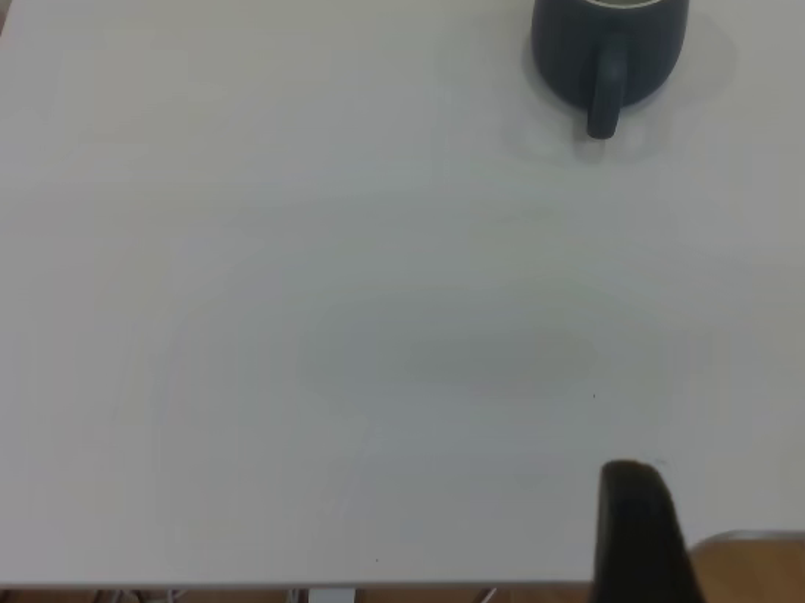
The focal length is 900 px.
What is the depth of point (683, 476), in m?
0.439
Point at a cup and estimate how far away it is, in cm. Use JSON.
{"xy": [611, 13], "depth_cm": 46.7}
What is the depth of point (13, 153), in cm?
52.0
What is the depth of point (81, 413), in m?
0.454
